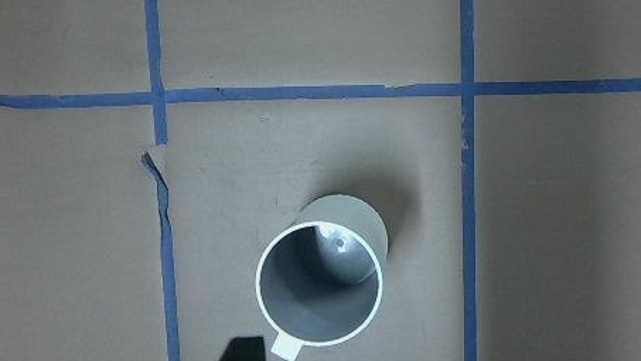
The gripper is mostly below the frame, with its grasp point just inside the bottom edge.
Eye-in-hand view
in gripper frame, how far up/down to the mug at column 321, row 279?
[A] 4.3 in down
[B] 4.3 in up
A
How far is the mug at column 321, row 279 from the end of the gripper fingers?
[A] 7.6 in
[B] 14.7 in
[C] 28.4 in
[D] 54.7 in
B
